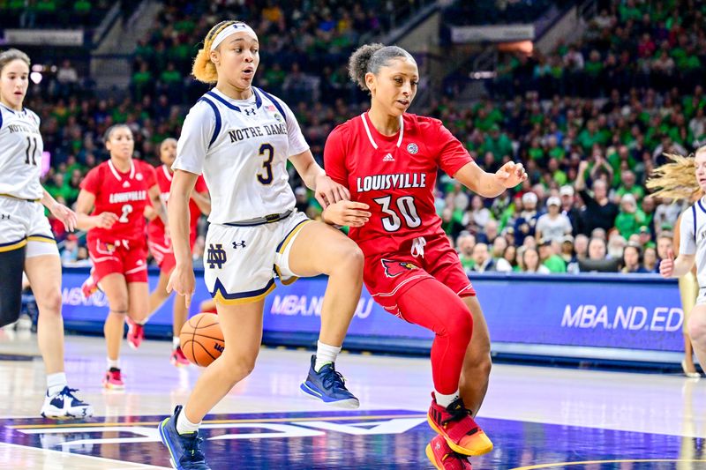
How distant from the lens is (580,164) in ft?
116

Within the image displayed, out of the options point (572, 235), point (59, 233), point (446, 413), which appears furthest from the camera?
point (59, 233)

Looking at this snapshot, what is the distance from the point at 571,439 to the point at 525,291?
13.3 metres

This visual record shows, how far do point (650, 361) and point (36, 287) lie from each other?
440 inches

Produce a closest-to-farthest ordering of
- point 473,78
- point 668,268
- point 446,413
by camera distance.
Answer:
point 446,413
point 668,268
point 473,78

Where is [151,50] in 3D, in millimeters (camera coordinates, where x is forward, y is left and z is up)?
(61062, 5571, 5096)

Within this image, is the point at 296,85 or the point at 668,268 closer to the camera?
the point at 668,268

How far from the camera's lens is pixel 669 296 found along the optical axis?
83.2 feet

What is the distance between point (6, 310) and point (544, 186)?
22.4 meters

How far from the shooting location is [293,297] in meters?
32.6

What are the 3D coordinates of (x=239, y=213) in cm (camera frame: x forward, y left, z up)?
(1173, 60, 11)

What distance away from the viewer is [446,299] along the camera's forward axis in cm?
1143

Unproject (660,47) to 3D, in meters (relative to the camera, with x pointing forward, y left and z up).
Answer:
(46.31, -6.44, 3.94)

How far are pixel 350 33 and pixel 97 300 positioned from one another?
23.1m

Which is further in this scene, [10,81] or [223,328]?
[10,81]

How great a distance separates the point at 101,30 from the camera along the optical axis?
65.9m

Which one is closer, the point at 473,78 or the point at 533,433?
the point at 533,433

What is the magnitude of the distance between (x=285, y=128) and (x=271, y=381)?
10.4m

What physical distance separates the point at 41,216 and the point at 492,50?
4122 cm

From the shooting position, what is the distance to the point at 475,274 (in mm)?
29141

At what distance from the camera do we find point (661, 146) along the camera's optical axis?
37281mm

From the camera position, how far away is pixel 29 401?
18125 millimetres

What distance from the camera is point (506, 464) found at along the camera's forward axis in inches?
499
